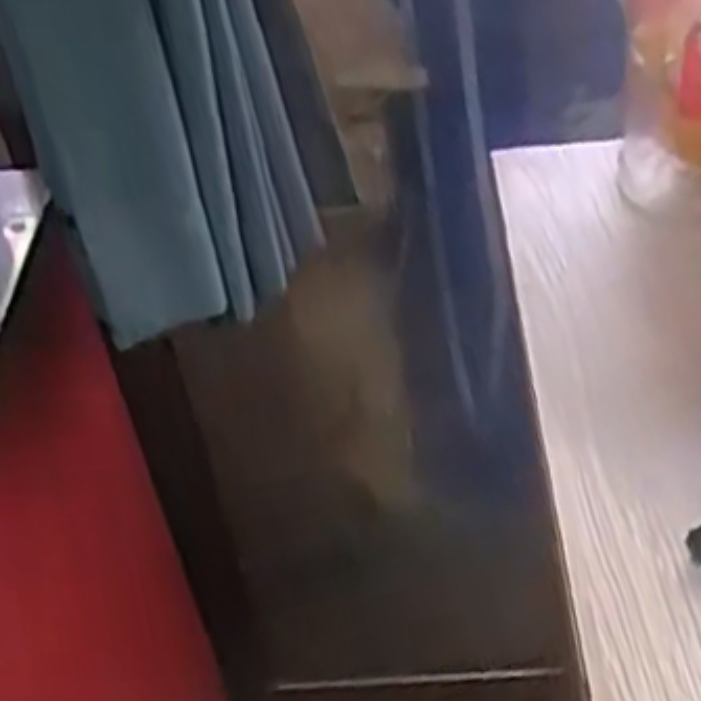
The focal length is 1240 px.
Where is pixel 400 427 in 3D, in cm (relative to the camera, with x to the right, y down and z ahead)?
(6.2, 9.5, 150.3)

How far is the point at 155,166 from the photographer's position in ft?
2.805

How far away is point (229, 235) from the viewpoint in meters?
0.892

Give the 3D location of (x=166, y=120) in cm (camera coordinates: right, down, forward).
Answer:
(-10.6, -13.3, 76.9)

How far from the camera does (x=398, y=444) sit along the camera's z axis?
1.516 meters

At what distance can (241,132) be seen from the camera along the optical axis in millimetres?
752

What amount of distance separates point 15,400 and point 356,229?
0.430 m

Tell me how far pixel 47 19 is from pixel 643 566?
45.6cm

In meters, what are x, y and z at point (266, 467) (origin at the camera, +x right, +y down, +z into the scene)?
(-0.105, 0.151, 1.596)

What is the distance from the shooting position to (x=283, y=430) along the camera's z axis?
5.075 feet

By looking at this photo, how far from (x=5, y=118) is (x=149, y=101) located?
0.195 m

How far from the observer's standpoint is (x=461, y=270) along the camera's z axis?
136.5cm

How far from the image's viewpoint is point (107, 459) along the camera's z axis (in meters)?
1.096

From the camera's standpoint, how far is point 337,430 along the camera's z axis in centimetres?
154.0

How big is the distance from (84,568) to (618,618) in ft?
2.802

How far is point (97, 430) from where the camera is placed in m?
1.063
